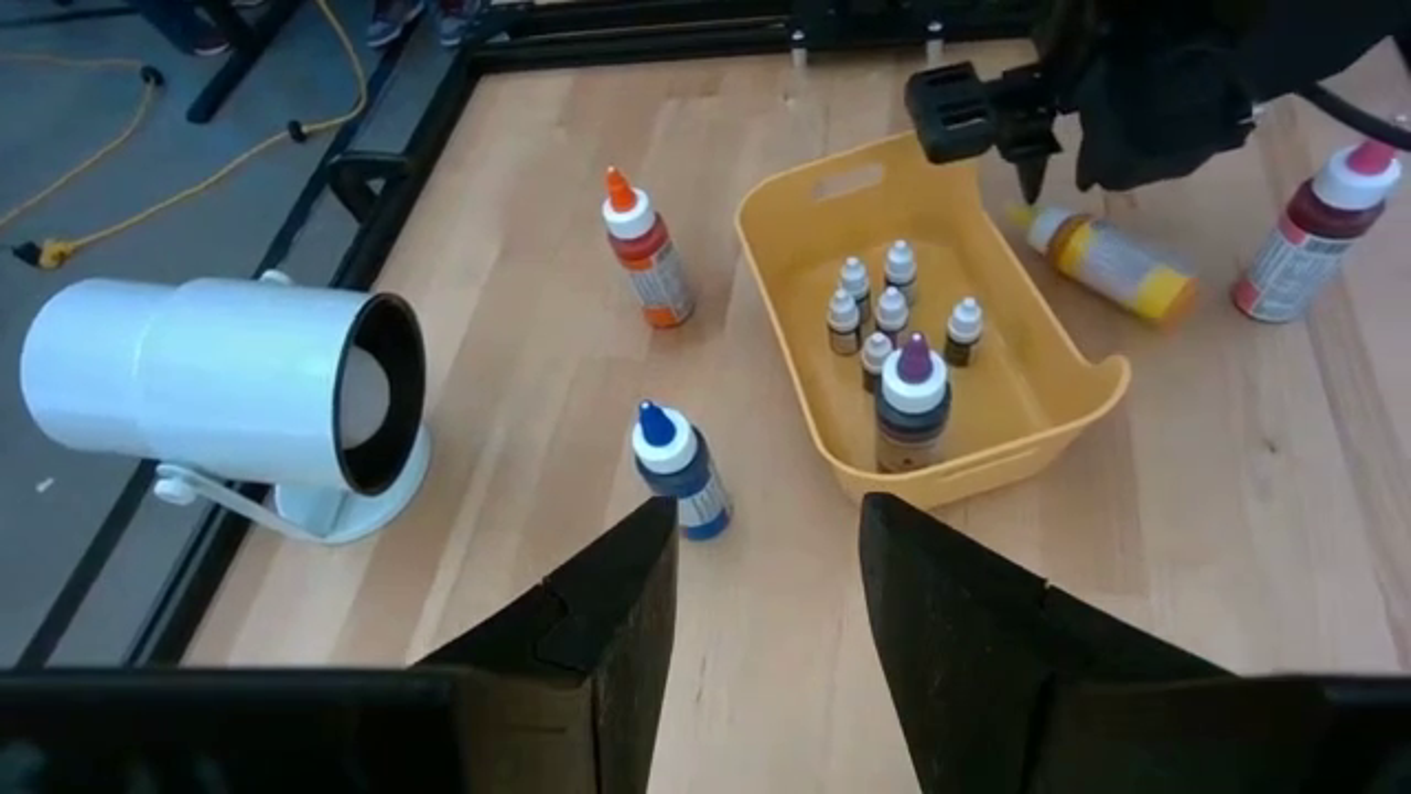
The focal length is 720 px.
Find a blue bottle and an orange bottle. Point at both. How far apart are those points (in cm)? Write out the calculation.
Blue bottle: pixel (677, 468), depth: about 32.5 cm
Orange bottle: pixel (647, 250), depth: about 41.6 cm
Difference in the image plane: about 12.1 cm
Depth difference = 41.6 - 32.5 = 9.1 cm
Total distance = sqrt(difference in the image plane^2 + depth difference^2) = sqrt(12.1^2 + 9.1^2) = 15.1 cm
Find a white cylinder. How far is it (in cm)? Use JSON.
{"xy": [221, 406], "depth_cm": 32.7}
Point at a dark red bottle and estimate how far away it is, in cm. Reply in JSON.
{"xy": [1310, 232], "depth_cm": 34.4}
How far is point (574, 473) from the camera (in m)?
0.433
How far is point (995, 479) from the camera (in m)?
0.349
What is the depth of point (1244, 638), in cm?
31.9
